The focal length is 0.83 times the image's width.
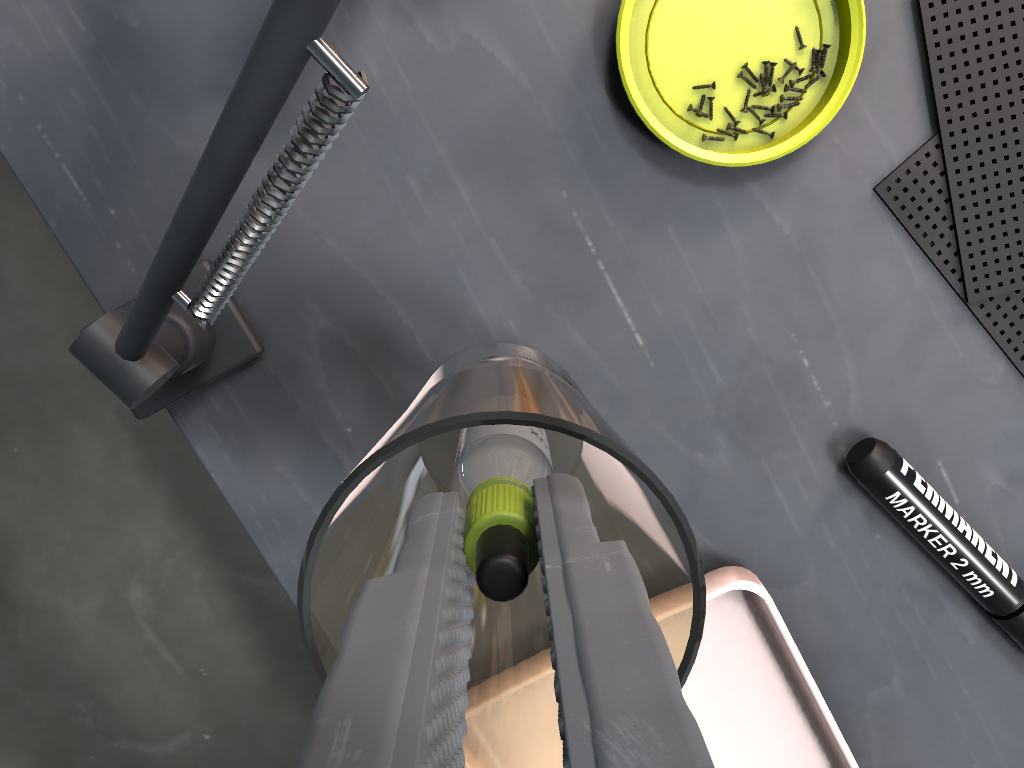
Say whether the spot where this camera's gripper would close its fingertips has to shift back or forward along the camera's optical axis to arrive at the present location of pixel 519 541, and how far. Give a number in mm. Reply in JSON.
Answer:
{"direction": "back", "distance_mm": 22}

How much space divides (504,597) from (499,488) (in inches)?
1.34

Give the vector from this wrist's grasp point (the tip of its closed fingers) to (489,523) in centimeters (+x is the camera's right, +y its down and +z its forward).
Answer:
(-0.3, -0.4, -1.6)

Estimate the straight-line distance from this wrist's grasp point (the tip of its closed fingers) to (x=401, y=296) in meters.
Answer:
0.108

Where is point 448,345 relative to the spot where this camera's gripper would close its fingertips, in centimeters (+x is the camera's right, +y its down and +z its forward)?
(-1.9, -4.8, 8.3)

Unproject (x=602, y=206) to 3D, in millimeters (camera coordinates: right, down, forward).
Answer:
(30, -58, 279)

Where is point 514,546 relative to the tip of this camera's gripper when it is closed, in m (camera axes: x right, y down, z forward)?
(0.003, -0.001, -0.025)

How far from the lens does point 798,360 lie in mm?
291

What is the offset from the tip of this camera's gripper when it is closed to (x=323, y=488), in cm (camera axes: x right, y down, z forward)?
(-6.4, 0.1, 9.3)

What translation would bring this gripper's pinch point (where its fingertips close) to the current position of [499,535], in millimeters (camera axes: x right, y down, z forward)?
(-1, -3, -22)

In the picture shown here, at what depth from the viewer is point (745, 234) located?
0.925 ft

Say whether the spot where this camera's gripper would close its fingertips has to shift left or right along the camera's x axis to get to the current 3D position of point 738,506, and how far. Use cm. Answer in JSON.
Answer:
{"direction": "right", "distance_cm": 8.2}

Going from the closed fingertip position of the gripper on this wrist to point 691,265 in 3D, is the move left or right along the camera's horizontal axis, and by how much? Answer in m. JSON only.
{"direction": "right", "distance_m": 0.062}

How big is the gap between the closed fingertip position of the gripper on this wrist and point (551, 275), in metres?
0.107

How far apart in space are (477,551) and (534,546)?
0.046 feet

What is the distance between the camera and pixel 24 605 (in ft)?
3.643

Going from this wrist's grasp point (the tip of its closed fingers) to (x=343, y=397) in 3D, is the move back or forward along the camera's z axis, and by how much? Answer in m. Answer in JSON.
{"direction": "forward", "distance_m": 0.086}

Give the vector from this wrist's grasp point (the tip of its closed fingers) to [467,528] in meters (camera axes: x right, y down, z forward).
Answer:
(-0.008, -0.003, -0.012)

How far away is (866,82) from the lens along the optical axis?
0.894ft
